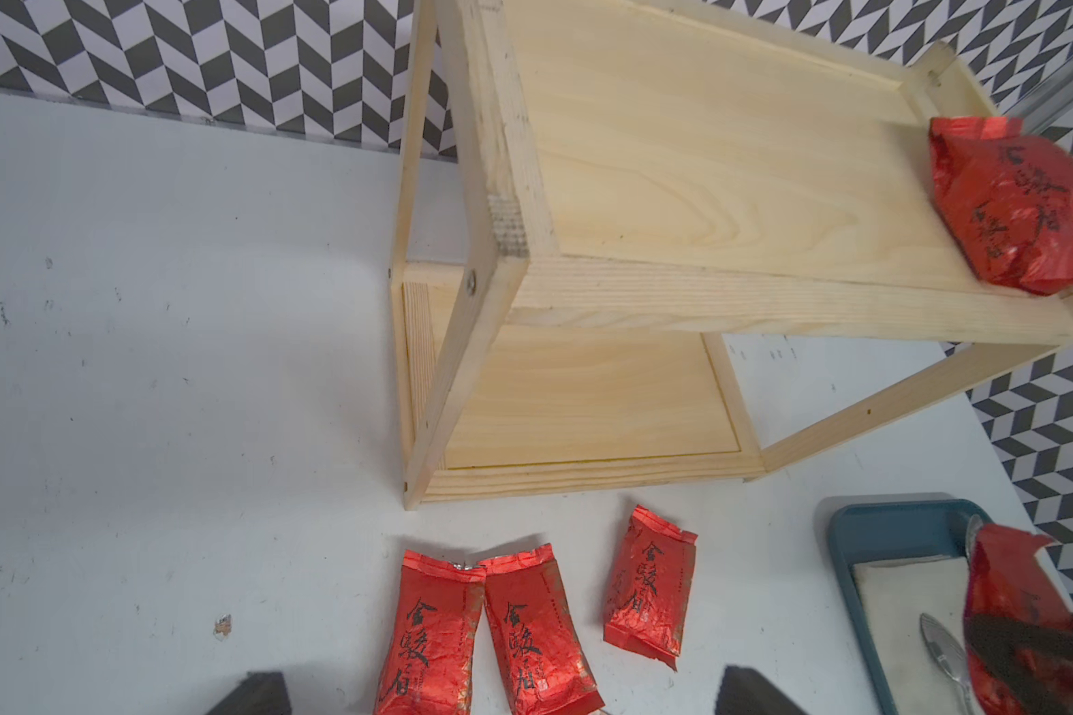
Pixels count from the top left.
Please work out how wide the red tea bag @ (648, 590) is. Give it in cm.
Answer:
5.5 cm
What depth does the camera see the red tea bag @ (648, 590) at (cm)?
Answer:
31.6 cm
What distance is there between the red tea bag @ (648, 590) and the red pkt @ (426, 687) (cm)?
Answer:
16.1 cm
